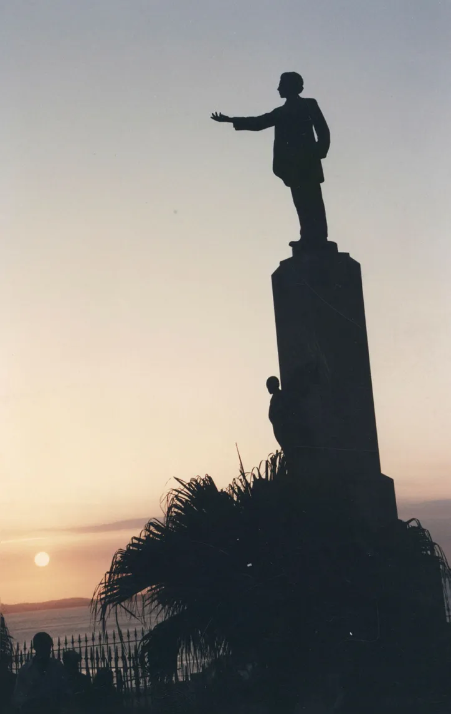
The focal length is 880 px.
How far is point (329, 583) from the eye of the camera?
7.86 meters

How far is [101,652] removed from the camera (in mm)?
10680

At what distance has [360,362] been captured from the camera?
32.9ft

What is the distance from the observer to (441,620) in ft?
28.3

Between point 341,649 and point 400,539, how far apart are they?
124cm

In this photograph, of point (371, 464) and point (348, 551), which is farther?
point (371, 464)

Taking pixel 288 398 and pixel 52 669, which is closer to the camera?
pixel 52 669

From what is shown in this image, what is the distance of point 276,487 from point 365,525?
934 mm

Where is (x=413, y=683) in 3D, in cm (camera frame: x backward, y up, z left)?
(-788, -293, -168)

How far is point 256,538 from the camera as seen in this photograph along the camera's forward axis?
801cm

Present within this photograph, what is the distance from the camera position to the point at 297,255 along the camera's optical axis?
34.0 feet

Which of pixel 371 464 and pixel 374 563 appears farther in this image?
pixel 371 464

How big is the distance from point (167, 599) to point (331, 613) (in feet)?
4.91

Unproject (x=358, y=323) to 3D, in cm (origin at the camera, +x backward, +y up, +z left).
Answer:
(-1018, 39, -154)

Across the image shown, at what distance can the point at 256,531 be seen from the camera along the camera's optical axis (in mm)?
8031

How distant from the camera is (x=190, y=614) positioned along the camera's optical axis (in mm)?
7945

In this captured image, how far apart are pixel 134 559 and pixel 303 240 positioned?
14.3 feet

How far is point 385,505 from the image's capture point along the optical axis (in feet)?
31.6

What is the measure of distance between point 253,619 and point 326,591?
688 mm

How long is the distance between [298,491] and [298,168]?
4.20 metres

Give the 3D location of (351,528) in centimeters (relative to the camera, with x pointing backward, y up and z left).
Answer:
(-815, -159, -116)
